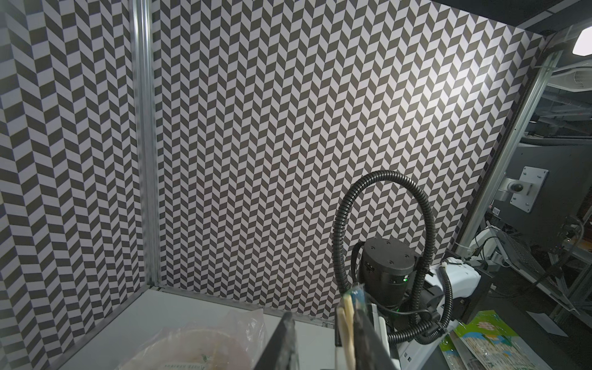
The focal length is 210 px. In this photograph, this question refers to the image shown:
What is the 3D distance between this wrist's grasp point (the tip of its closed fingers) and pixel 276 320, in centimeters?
71.1

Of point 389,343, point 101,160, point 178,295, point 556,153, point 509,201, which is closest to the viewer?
point 389,343

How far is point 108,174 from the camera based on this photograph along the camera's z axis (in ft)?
1.59

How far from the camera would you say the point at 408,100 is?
0.53 m

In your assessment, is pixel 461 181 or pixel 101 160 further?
pixel 461 181

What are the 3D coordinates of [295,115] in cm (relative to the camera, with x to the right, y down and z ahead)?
(-4.7, -20.4, 54.3)

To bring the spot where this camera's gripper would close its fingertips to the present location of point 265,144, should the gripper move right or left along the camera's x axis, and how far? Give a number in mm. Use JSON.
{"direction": "left", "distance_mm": 132}

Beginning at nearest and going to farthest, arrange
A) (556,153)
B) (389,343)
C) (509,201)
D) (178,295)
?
(389,343), (556,153), (509,201), (178,295)

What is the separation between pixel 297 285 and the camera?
2.359 feet

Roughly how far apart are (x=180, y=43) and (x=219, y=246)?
532mm

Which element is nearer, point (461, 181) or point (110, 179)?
point (110, 179)

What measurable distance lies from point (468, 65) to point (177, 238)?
934 millimetres

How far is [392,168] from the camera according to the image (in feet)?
1.90

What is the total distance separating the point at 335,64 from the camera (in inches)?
19.82

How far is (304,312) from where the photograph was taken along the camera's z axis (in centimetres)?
75.9

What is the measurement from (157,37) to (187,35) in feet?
0.24

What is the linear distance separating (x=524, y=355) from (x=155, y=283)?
1171 mm

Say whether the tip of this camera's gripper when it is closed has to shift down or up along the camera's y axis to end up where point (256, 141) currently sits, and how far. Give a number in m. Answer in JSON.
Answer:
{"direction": "up", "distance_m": 0.197}

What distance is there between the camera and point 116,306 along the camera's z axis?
0.59 meters

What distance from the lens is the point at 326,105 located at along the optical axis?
534 millimetres

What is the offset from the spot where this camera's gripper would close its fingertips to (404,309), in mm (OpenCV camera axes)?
(107, 72, 150)

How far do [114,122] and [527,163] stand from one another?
3.474ft

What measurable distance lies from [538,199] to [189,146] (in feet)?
3.03

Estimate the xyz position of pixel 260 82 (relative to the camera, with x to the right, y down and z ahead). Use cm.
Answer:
(-13.4, -27.5, 52.0)

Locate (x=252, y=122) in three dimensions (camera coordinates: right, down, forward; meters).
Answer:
(-0.162, -0.191, 0.552)

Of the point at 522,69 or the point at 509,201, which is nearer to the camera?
the point at 522,69

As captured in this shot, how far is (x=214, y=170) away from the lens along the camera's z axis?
0.60 meters
